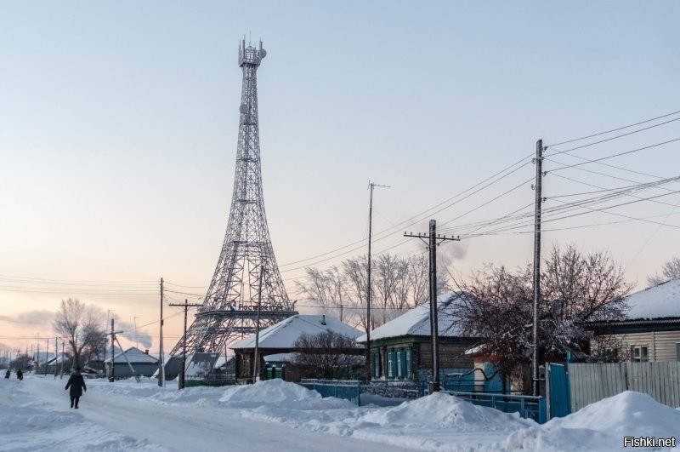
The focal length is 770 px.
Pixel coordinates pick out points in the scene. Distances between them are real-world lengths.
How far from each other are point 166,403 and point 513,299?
1815 centimetres

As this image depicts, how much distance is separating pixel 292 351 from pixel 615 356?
31.0 metres

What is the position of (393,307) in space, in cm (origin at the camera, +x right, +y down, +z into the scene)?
(550, 832, 7894)

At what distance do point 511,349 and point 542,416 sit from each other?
6780 mm

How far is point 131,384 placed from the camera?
69.2 m

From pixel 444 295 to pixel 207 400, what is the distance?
62.9 feet

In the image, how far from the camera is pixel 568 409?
2133cm

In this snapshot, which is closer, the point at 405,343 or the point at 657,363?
the point at 657,363

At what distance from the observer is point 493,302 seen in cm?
2959

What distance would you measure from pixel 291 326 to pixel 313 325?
1.77 m

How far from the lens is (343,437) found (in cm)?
1900

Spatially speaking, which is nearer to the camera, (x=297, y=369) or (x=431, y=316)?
(x=431, y=316)

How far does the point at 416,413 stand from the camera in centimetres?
2280

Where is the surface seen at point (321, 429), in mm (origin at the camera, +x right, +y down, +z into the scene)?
(-495, 5499, 20953)

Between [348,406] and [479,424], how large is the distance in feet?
38.4

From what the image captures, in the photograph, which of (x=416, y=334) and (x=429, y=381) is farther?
(x=416, y=334)

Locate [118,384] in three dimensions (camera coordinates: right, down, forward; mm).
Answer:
(-20007, 14285, 69938)

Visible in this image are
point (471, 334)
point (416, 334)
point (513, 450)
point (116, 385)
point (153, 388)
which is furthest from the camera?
point (116, 385)

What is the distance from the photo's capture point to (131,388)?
184 feet

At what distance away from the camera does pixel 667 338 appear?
27266 millimetres

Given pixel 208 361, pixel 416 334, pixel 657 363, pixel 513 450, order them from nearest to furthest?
1. pixel 513 450
2. pixel 657 363
3. pixel 416 334
4. pixel 208 361

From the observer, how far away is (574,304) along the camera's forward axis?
1169 inches

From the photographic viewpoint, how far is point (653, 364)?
65.2 feet
